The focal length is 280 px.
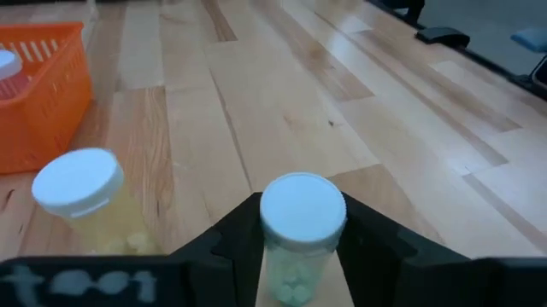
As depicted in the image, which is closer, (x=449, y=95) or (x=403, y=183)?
(x=403, y=183)

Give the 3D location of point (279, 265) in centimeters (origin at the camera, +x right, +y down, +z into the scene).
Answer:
(0.2, 3.8, 9.7)

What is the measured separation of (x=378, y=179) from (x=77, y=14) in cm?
45.2

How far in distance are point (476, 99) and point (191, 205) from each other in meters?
0.257

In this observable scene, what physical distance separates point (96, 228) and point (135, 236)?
0.020m

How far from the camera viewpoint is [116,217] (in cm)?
10.2

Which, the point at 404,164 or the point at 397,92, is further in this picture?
the point at 397,92

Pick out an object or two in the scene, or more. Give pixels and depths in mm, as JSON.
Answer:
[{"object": "pill bottle", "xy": [302, 223], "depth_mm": 83}]

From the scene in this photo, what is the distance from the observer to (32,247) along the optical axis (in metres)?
0.140

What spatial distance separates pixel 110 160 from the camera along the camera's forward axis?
0.101 m

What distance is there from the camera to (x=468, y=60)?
0.300m

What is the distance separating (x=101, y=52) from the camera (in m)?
0.299

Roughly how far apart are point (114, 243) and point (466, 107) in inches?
10.71

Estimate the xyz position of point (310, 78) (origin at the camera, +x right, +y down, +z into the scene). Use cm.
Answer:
(3.4, -7.4, 26.5)

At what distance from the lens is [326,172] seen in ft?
0.593

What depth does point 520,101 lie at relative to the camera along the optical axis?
0.801 feet

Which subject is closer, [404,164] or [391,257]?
[391,257]

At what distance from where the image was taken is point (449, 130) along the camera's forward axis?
0.703 feet
